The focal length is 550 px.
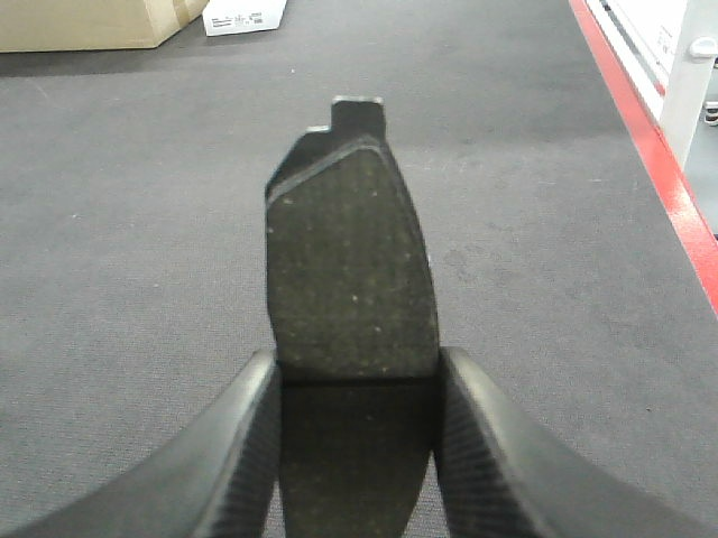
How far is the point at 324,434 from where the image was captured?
0.388ft

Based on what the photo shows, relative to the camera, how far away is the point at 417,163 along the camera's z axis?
24.60 inches

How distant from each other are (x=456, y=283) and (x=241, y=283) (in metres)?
0.19

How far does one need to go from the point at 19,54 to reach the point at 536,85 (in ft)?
3.30

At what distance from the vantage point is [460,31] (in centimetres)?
93.8

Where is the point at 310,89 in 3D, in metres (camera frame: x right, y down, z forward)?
(-0.074, -0.240, 0.822)

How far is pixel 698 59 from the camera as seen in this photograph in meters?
0.57

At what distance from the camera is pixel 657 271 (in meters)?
0.45

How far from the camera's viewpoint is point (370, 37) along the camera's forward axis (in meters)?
0.97

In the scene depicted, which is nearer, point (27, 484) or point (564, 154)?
point (27, 484)

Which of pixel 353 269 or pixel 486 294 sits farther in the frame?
pixel 486 294

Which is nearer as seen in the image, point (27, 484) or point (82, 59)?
point (27, 484)

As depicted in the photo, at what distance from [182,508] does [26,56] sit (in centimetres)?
128.0

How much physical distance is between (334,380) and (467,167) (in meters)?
0.52

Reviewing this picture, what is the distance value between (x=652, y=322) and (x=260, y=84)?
652mm

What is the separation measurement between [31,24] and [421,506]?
1135mm

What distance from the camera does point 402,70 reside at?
841 millimetres

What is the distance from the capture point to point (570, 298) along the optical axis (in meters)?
0.44

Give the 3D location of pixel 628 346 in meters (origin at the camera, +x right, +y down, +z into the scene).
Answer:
(0.189, 0.068, 0.394)

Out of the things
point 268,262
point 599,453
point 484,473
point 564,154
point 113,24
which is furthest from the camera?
point 113,24

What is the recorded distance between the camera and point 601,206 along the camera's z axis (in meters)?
0.52

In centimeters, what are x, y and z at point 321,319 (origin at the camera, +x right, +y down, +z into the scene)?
(-0.8, 1.4, 11.3)

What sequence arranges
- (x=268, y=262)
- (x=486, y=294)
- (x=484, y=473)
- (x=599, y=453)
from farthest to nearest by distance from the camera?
(x=486, y=294), (x=599, y=453), (x=268, y=262), (x=484, y=473)
